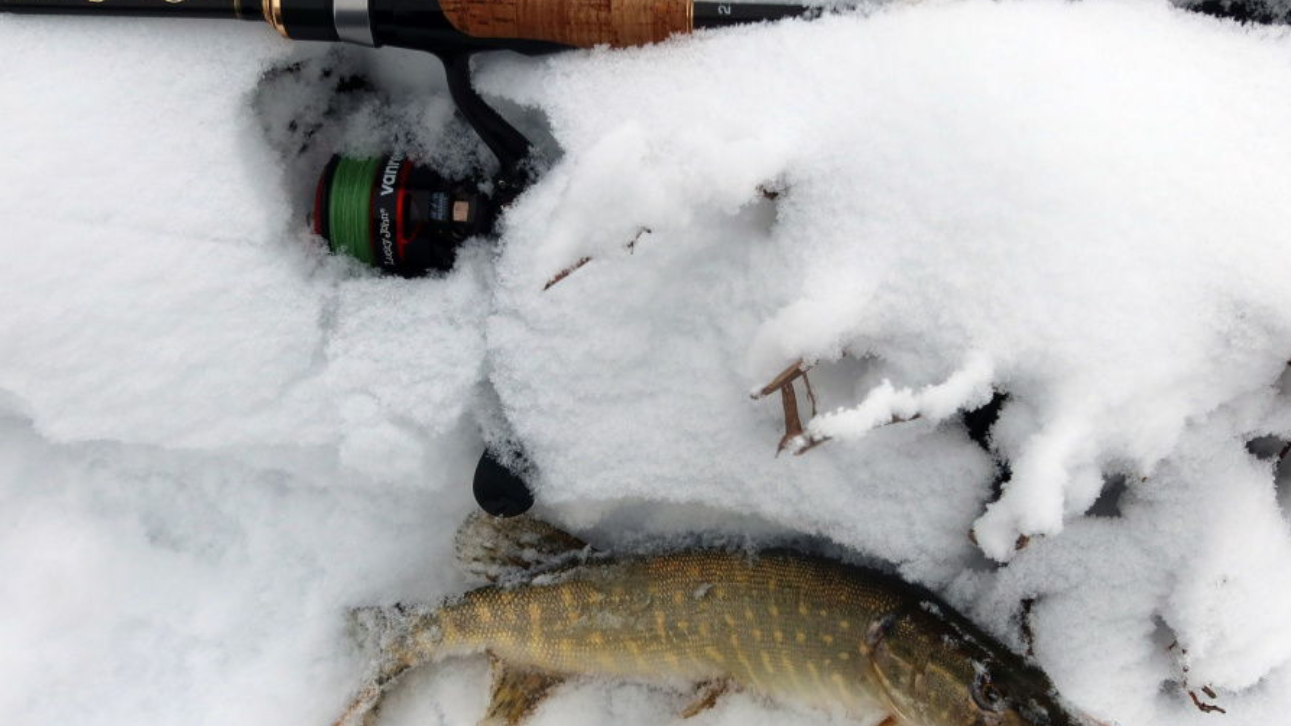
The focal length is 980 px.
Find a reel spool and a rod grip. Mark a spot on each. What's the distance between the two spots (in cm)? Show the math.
Reel spool: pixel (396, 213), depth ≈ 41.7 cm
Rod grip: pixel (564, 10), depth ≈ 39.0 cm
Difference across the image ≈ 10.8 cm
Depth difference = 41.7 − 39.0 = 2.7 cm
Straight-line distance = √(difference across the image² + depth difference²) = √(10.8² + 2.7²) = 11.1 cm
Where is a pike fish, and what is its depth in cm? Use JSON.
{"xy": [743, 651], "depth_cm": 41.3}
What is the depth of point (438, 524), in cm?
46.8
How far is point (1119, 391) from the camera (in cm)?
35.1
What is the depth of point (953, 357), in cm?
36.8
